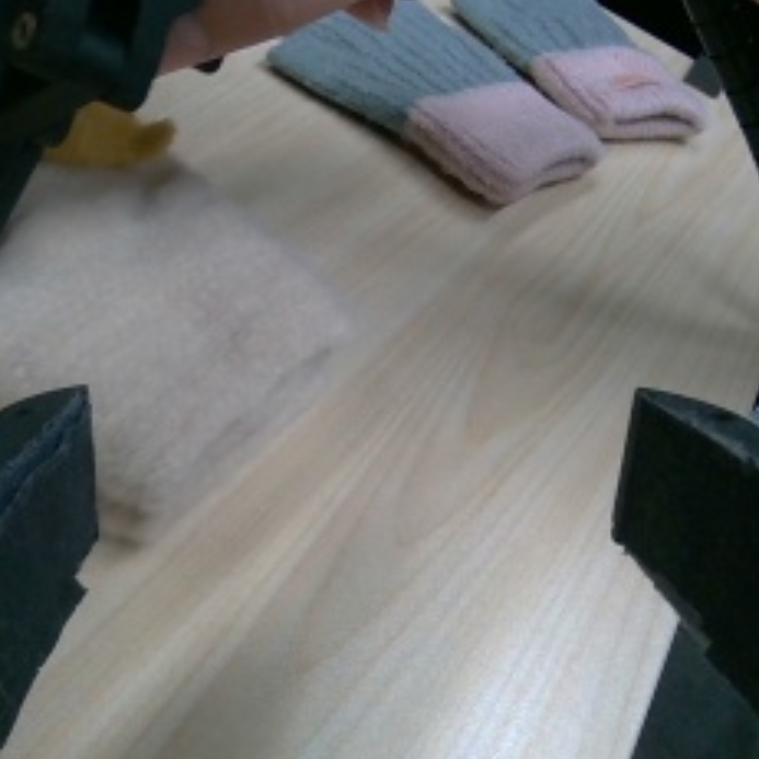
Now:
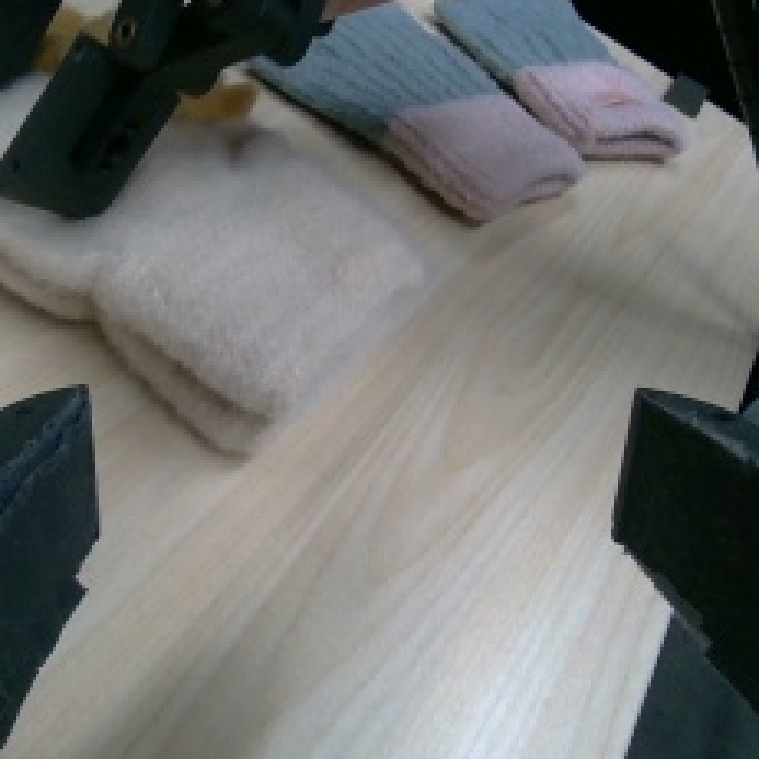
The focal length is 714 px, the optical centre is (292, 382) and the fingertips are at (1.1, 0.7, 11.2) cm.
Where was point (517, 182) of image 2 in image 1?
[535, 166]
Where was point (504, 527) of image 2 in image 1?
[527, 493]
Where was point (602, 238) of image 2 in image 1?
[623, 217]
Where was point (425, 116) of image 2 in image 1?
[443, 105]
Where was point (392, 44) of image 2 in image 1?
[411, 36]
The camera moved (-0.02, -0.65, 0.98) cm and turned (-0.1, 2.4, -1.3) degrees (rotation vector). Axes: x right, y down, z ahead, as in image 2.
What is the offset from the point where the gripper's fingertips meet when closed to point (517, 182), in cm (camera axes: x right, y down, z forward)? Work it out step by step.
In image 1: (535, 166)
Lens distortion: small, but the shift is too small to rely on once the turn is undone
Depth by eye ≈ 24.9 cm
Right of the camera = (x - centre x) · depth / focal length = (517 - 292) · 24.9 / 714 = 7.8 cm
Down from the camera = (y - centre y) · depth / focal length = (182 - 382) · 24.9 / 714 = -7.0 cm
Offset = (right, down, depth) - fingertips = (7.8, -7.0, 24.9) - (1.1, 0.7, 11.2) = (6.7, -7.7, 13.7) cm
Is that point where the fingertips would close? no
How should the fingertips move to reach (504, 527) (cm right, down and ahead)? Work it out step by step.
In image 1: (527, 493)
Lens distortion: small
Without the rotation = (527, 493) rotated by (0.1, -2.4, 1.3) degrees = (492, 495)
Disparity in y = 495 - 527 = -32 px
Pixels from centre = 495 - 382 = 113 px
Depth = (focal length · move down - pixels from centre · move ahead) / disparity = (714 · (-0.65) - 113 · 0.98) / (-32) = (-464.1 - 110.74) / (-32) = -574.84 / (-32) = 18.0 cm
Right of the camera = (x - centre x) · depth / focal length = (504 - 292) · 18.0 / 714 = 5.3 cm
Down from the camera = (y - centre y) · depth / focal length = (527 - 382) · 18.0 / 714 = 3.7 cm
Offset = (right, down, depth) - fingertips = (5.3, 3.7, 18.0) - (1.1, 0.7, 11.2) = (4.2, 3.0, 6.8) cm
Is that point where the fingertips would close? no
